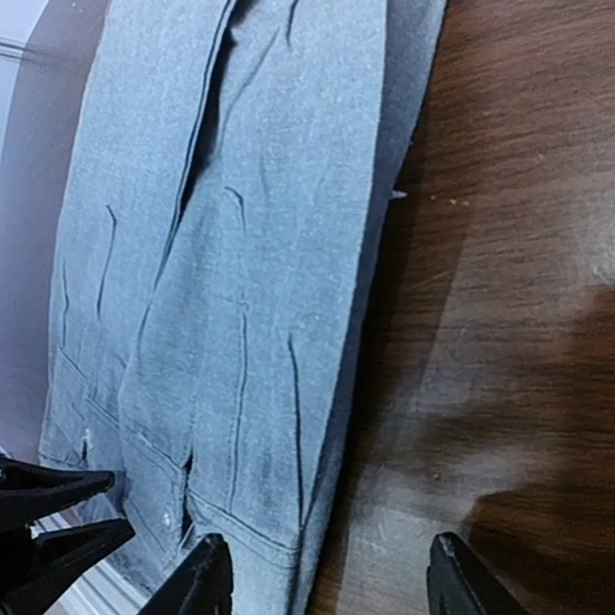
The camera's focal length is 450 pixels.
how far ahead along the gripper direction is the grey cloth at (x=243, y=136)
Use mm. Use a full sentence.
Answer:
The gripper's remaining advance to be level with the grey cloth at (x=243, y=136) is 73 millimetres.
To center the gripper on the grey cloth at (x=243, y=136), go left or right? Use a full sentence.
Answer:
To center on the grey cloth at (x=243, y=136), the arm must translate left.
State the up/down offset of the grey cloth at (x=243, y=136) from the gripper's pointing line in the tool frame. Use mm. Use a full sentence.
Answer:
Viewed through the wrist-mounted camera, the grey cloth at (x=243, y=136) is displaced vertically from the gripper's boresight by 86 millimetres up.
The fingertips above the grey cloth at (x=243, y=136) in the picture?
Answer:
No.
